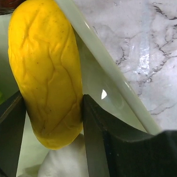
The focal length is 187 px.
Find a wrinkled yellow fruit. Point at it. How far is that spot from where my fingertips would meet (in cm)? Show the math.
Where the fingertips would meet: pixel (53, 98), depth: about 14.9 cm
Wrinkled yellow fruit: pixel (42, 49), depth: about 11.1 cm
Ahead = object depth - fingertip depth = 11.1 - 14.9 = -3.8 cm
Right of the fingertips: about -0.4 cm
Down from the fingertips: about -3.4 cm
Straight-line distance = sqrt(ahead^2 + right^2 + down^2) = sqrt((-3.8)^2 + (-0.4)^2 + (-3.4)^2) = 5.1 cm
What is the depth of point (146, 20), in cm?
15.2
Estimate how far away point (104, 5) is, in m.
0.151
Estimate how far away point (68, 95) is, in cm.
12.3
